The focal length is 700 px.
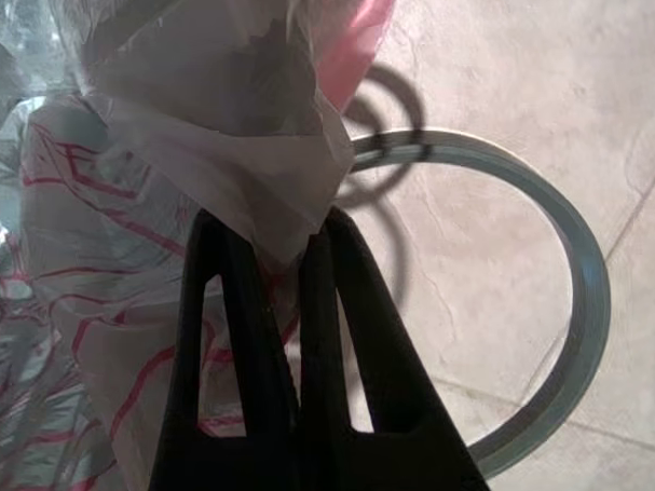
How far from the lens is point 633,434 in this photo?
51.9cm

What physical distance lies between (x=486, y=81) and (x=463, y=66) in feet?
0.053

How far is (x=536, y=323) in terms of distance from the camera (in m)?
0.470

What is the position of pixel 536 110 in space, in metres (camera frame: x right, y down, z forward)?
(0.116, -0.076, 0.418)

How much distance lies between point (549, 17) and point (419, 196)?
11.9cm

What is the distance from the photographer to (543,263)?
0.455 meters

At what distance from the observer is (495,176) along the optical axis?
16.95 inches

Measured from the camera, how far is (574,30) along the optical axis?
0.403 metres

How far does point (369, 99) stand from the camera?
1.324ft

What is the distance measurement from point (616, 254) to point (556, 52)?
134 millimetres

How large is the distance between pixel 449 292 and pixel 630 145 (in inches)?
5.27

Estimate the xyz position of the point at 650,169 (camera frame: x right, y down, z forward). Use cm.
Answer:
(18.6, -4.4, 44.1)

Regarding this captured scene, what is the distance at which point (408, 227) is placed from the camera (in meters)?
0.435

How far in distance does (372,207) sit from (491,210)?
2.82 inches

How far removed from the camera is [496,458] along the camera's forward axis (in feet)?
1.673

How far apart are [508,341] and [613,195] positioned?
4.32 inches

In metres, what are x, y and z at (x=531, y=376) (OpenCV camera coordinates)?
(0.132, 0.087, 0.487)

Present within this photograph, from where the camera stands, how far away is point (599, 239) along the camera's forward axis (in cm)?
45.4
